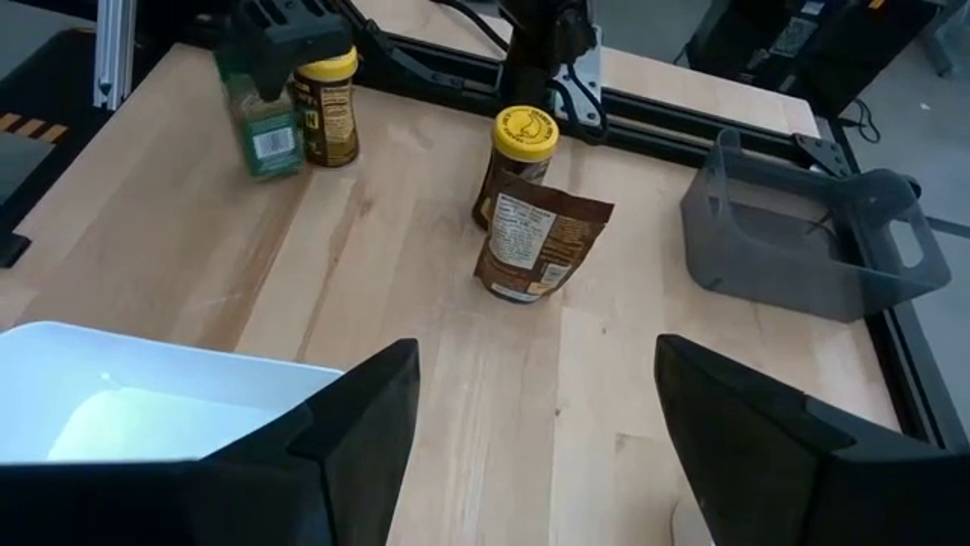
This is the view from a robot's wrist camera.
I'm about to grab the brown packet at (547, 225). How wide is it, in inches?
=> About 2.8 inches across.
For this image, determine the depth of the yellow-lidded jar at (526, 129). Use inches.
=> 14.1 inches, roughly.
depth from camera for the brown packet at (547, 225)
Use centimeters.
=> Maybe 33.0 centimeters.
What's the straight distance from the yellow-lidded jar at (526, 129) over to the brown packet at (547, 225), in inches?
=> About 3.1 inches, straight-line.
